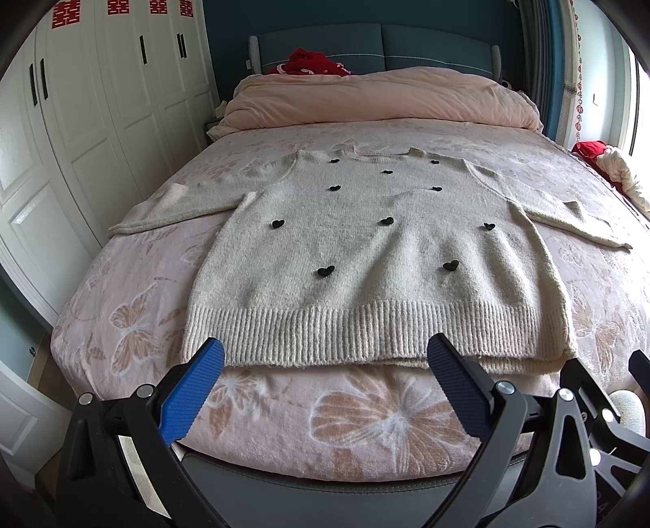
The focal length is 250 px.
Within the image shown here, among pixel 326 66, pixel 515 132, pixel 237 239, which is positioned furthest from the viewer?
pixel 326 66

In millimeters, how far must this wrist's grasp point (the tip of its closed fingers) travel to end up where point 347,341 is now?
86

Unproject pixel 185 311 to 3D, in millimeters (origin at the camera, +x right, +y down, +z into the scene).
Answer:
(-169, 54, 266)

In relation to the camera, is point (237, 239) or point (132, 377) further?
point (237, 239)

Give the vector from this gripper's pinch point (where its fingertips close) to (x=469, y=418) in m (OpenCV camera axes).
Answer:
(0.050, 0.017, -0.068)

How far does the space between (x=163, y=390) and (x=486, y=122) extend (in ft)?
4.573

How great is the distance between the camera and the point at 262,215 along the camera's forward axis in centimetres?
37.9

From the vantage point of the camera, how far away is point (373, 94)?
0.823m

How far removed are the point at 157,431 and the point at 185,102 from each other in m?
1.895

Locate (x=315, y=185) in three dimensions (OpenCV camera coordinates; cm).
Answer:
(-1.8, -15.1, 44.9)

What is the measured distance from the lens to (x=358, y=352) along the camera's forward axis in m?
0.199

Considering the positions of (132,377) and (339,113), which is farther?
(339,113)

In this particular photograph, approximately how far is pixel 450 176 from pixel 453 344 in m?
0.367

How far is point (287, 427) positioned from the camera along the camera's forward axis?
0.170 meters

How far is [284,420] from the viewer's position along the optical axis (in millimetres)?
174

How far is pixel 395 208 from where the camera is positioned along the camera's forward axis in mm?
361

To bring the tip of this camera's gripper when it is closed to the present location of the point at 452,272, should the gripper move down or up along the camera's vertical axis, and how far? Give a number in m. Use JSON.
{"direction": "up", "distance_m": 0.029}

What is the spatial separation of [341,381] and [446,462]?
4.60 inches

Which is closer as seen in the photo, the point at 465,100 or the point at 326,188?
the point at 326,188

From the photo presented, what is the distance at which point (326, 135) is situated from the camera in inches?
28.61

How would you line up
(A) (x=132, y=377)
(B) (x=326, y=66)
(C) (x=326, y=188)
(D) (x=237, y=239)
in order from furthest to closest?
1. (B) (x=326, y=66)
2. (C) (x=326, y=188)
3. (D) (x=237, y=239)
4. (A) (x=132, y=377)

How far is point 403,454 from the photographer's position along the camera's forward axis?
14.7cm

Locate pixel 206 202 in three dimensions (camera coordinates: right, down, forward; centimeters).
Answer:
(-24.4, -13.1, 46.1)

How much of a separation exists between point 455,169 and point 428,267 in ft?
1.056

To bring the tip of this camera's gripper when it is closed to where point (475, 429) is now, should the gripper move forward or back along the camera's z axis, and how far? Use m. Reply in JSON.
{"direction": "back", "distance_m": 0.073}

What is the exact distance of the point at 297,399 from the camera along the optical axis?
0.186 meters

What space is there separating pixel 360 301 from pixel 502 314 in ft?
0.491
